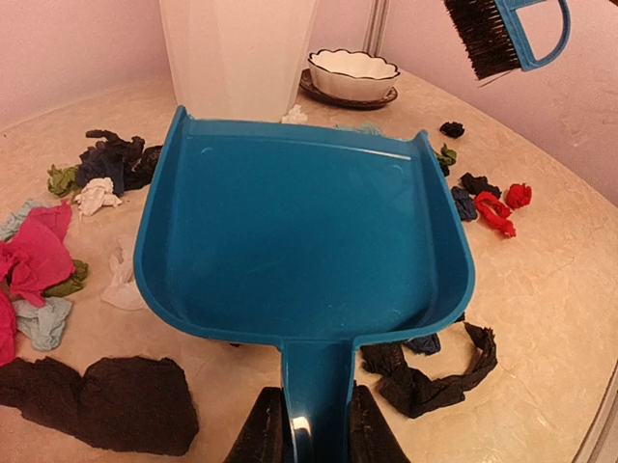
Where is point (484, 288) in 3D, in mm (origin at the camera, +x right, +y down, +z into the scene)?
(144, 47, 254)

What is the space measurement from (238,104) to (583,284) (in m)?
0.42

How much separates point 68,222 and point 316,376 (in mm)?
278

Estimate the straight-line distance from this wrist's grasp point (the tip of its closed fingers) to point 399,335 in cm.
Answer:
3.2

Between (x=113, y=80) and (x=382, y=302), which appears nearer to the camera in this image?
(x=382, y=302)

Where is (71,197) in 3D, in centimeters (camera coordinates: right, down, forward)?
(-23.1, -3.4, 27.5)

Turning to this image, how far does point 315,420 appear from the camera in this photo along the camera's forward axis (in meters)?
0.08

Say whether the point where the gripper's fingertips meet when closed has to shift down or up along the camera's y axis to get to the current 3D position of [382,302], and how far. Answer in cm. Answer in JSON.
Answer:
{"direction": "up", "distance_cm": 2.5}

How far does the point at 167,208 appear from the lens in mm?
123

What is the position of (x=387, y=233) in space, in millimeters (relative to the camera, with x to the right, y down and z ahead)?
(32, 1, 138)

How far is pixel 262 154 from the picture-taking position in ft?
0.48

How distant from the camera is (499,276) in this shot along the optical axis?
0.27m

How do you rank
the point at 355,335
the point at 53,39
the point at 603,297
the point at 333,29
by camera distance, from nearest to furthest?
the point at 355,335, the point at 603,297, the point at 53,39, the point at 333,29

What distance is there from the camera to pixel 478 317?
0.766 feet

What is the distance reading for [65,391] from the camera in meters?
0.15

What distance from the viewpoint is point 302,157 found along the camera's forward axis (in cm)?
14.8

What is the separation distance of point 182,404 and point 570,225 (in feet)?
1.45

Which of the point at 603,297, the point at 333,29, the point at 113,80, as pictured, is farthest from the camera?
the point at 333,29

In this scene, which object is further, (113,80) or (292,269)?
(113,80)

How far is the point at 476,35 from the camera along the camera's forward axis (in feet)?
0.56

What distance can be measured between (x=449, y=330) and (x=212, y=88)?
1.088 feet

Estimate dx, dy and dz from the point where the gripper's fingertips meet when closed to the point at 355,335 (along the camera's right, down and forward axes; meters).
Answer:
(0.015, -0.015, 0.021)

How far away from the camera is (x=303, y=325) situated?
11.5cm

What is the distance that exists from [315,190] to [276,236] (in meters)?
0.03

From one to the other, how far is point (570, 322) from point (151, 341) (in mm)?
334

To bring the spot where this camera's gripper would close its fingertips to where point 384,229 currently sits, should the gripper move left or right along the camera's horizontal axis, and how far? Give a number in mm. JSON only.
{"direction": "right", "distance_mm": 30}

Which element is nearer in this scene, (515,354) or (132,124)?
(515,354)
